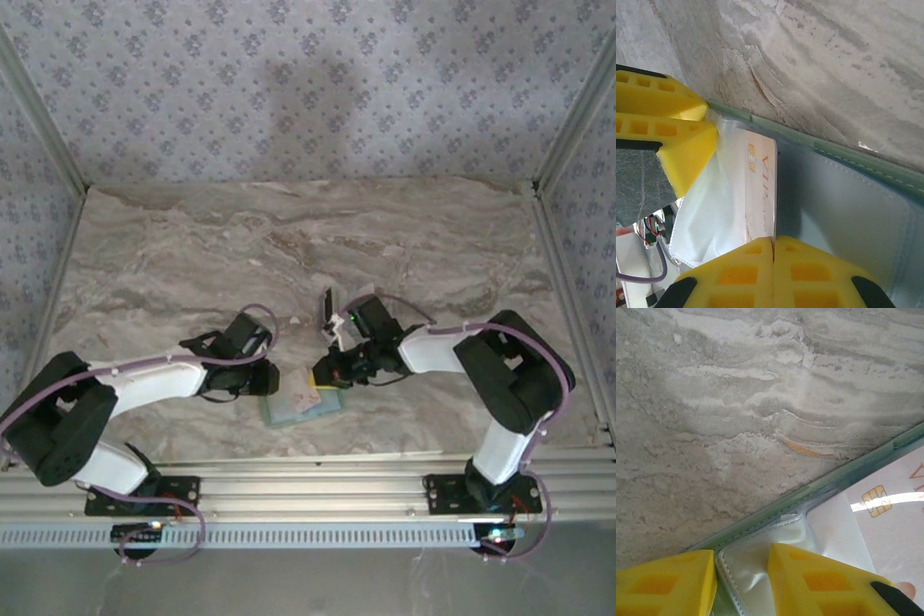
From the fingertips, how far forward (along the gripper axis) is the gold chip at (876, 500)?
0.021 metres
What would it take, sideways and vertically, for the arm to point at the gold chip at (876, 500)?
right by 0.057 metres and up by 0.011 metres
